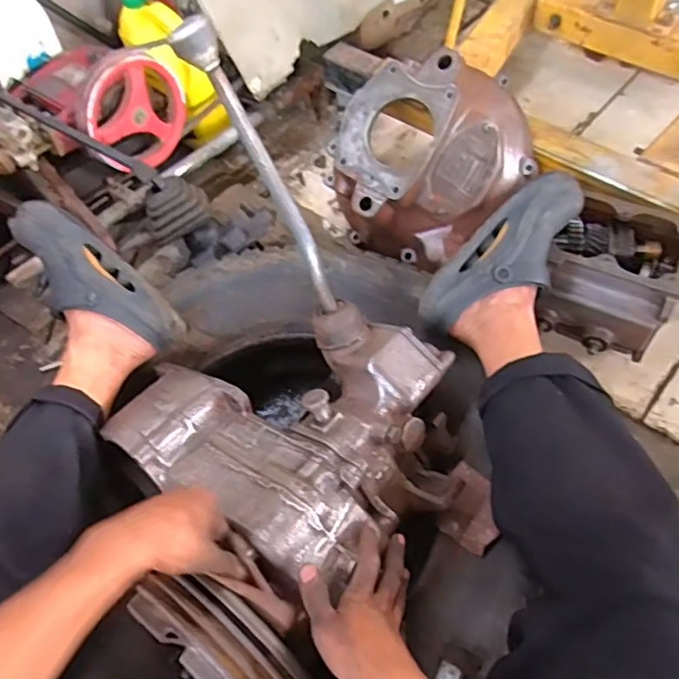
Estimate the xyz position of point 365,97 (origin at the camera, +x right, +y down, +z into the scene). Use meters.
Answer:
(0.042, -0.382, 0.943)

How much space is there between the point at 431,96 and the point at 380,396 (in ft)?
1.63

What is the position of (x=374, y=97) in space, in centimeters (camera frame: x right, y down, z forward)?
(5.5, -37.8, 93.1)

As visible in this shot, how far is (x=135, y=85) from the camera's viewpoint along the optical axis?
967 mm

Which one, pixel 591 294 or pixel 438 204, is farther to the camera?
pixel 438 204

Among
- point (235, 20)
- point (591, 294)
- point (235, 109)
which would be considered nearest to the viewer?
point (235, 109)

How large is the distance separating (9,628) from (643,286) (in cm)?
79.5

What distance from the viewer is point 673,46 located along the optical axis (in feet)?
3.79

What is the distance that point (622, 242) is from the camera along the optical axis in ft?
2.89

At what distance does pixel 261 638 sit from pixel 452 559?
269mm

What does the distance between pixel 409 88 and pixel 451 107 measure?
7.4cm

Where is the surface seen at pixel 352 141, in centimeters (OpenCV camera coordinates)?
(2.0, -31.4, 94.7)

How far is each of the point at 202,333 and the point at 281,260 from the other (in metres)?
0.16

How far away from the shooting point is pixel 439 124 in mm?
895

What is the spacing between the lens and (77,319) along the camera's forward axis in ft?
2.46

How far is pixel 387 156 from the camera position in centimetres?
126.6

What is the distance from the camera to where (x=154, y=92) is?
1.07 meters

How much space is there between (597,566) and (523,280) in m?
0.36

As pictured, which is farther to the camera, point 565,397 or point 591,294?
point 591,294

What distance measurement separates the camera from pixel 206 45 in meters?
0.50

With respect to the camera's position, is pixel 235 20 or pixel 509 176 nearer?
pixel 509 176

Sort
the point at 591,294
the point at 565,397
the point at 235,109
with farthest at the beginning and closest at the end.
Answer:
the point at 591,294 → the point at 565,397 → the point at 235,109

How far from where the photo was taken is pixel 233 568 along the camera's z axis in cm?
51.7
